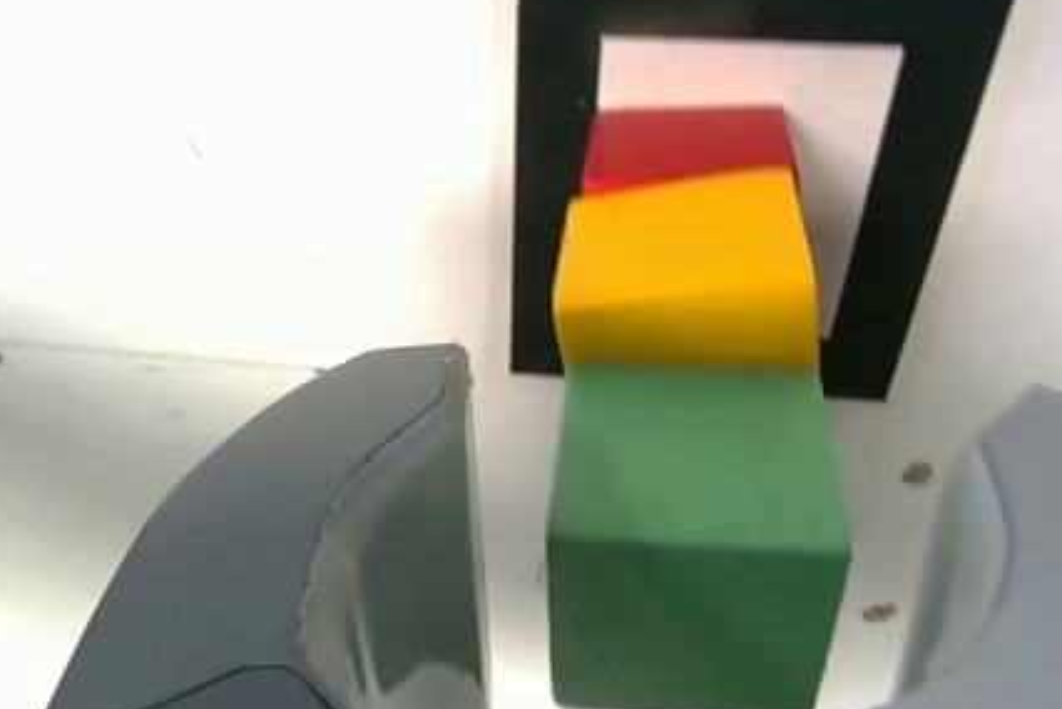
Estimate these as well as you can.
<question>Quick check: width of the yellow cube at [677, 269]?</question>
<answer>Approx. 4.0 cm</answer>
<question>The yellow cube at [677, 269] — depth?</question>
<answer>Approx. 15.6 cm</answer>
